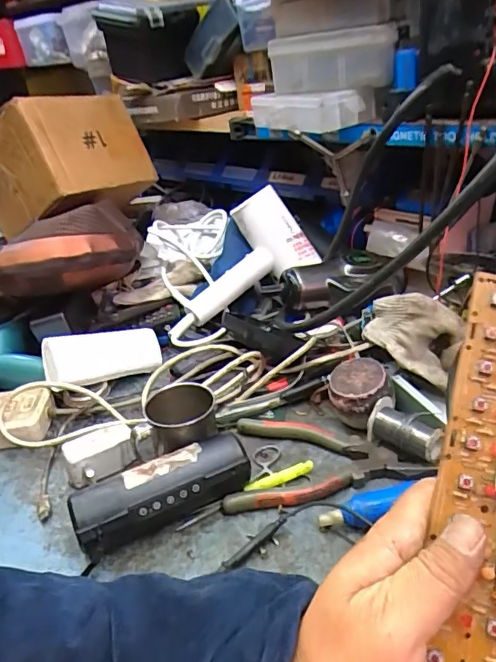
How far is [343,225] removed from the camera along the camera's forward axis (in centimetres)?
70.2

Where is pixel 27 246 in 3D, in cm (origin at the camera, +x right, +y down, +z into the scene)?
(-26.4, -10.1, 61.1)

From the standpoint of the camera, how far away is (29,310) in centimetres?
68.2

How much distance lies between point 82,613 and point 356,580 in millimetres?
155

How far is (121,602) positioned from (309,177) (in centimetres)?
70.2

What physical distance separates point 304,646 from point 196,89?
2.602ft

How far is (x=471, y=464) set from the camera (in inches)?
10.20

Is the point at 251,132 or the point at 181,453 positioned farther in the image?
the point at 251,132

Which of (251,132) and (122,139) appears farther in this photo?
(122,139)

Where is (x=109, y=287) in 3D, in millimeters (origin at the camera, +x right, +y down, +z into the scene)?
(-220, -70, 813)

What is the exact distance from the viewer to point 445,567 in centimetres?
22.5

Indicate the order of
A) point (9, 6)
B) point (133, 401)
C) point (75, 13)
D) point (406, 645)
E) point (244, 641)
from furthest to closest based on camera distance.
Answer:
1. point (9, 6)
2. point (75, 13)
3. point (133, 401)
4. point (244, 641)
5. point (406, 645)

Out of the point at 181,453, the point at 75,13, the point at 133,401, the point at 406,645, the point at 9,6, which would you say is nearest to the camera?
the point at 406,645

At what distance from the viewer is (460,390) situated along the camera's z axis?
27.0 cm

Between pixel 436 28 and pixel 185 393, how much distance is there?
0.450 metres

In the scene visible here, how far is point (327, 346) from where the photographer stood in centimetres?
63.8

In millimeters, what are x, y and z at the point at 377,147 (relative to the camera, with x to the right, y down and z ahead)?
(145, -205, 571)

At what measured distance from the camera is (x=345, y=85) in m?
0.590

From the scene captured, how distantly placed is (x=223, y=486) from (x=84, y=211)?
1.328 feet

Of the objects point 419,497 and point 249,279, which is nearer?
point 419,497

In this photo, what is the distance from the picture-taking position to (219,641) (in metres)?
0.243

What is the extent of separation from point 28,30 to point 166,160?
394mm

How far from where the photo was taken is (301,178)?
846mm
